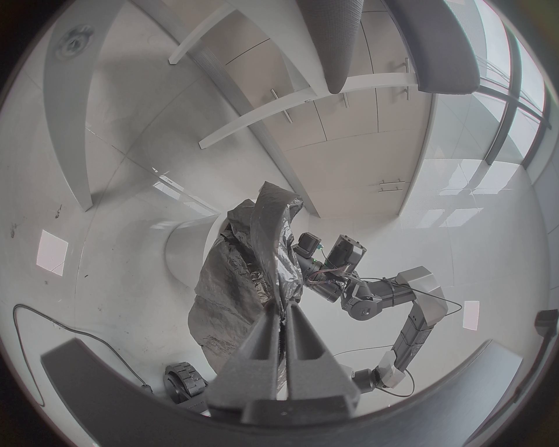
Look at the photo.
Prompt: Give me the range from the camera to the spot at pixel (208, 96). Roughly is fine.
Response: About 0.43 m

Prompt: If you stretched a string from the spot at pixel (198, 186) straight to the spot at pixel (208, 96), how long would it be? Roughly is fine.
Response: About 0.36 m

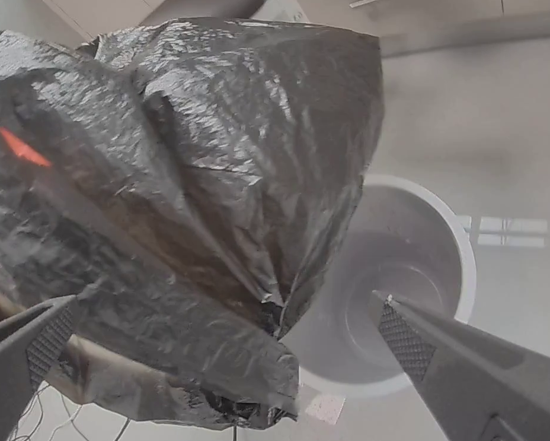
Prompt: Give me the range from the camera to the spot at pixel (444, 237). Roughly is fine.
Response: About 0.32 m

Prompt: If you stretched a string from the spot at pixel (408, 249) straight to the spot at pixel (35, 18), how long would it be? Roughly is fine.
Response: About 1.26 m

